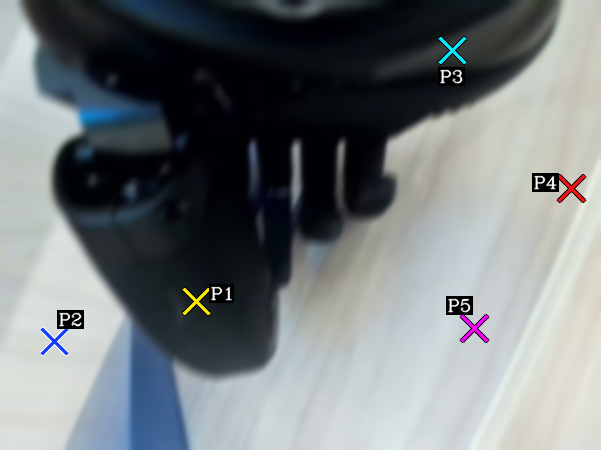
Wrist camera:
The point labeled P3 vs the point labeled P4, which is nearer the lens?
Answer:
point labeled P3
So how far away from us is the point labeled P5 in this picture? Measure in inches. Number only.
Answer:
4.2
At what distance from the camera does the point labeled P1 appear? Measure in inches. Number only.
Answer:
2.6
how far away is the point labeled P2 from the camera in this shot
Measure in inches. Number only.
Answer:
13.2
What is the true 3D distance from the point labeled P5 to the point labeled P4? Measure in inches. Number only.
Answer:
2.3
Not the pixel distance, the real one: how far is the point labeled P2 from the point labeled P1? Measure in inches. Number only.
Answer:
15.9
